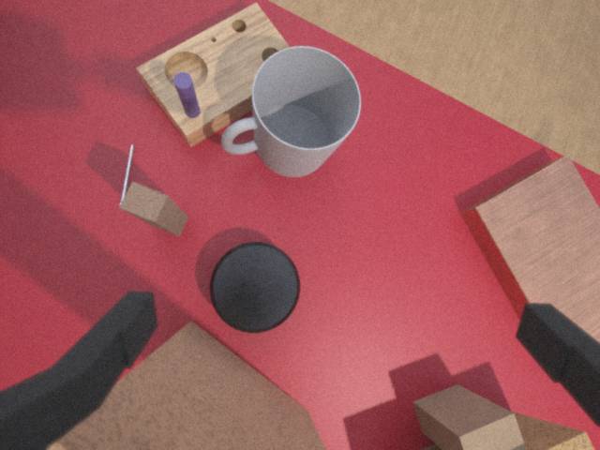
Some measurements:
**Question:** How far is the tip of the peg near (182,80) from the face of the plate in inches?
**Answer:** 2.2

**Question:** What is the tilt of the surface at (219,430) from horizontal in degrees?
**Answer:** 90

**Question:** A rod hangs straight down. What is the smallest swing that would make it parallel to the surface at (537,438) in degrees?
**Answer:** 11

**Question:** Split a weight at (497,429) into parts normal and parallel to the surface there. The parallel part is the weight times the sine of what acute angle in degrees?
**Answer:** 0

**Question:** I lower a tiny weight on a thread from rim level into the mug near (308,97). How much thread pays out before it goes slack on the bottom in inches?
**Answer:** 3.7

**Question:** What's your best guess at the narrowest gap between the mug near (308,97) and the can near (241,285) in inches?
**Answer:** 3.0

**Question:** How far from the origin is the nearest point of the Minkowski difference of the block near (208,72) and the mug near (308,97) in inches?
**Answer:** 0.4

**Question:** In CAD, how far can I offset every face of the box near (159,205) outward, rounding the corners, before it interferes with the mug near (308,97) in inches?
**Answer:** 2.7

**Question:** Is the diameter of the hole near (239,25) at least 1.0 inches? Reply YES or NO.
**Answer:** NO

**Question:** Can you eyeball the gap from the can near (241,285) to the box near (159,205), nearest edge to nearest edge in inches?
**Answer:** 1.9

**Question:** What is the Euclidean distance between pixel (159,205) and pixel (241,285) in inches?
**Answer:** 4.2

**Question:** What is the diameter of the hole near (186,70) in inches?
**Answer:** 1.6

